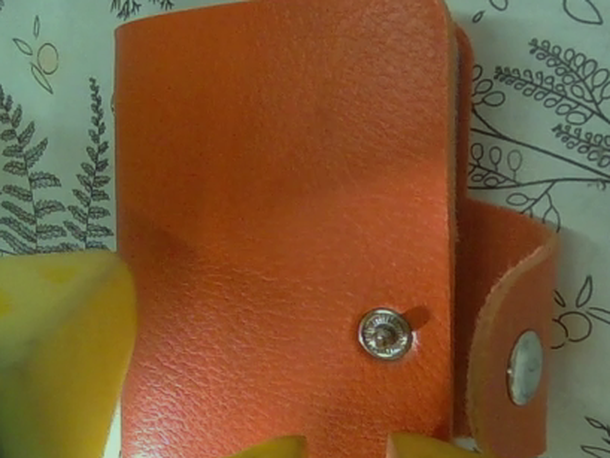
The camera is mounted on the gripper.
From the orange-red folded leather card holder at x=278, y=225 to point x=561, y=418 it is six centimetres.
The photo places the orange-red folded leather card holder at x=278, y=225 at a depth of ten centimetres.
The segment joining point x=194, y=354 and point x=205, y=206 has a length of three centimetres.
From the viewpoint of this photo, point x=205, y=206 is ten centimetres away.
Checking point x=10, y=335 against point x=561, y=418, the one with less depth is point x=10, y=335.
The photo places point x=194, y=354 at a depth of eleven centimetres.
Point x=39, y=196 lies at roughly fifteen centimetres from the camera.
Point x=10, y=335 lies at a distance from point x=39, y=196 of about nine centimetres.
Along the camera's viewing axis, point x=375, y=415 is nine centimetres out.
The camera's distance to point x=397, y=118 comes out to eight centimetres.
